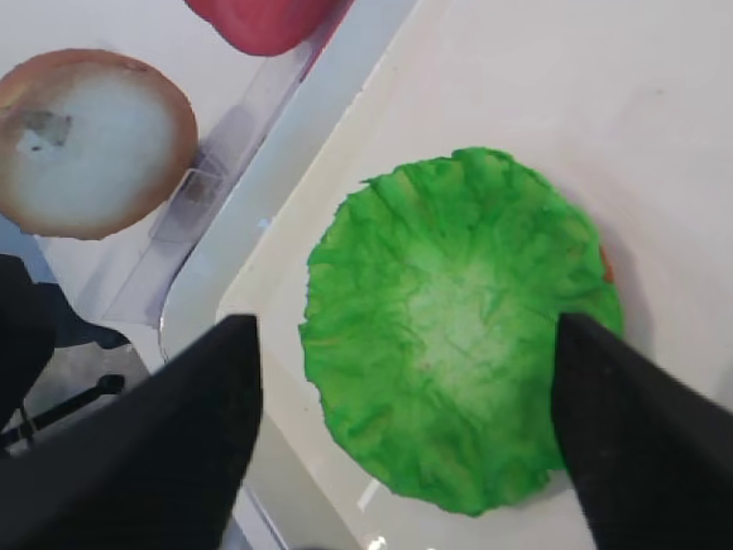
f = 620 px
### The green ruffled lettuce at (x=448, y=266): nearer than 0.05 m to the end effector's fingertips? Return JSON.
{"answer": false}

